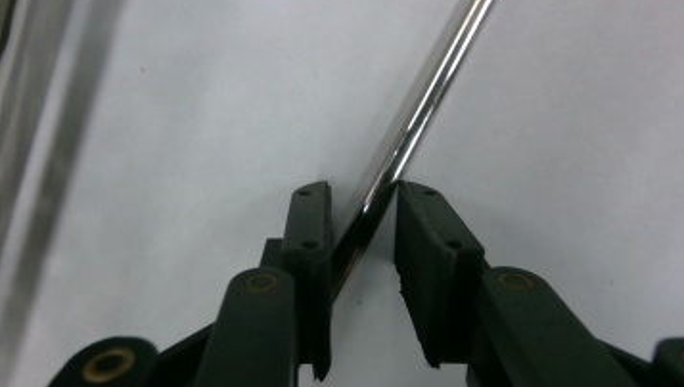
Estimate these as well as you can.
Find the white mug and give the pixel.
No white mug in this image
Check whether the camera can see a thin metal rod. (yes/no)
Yes
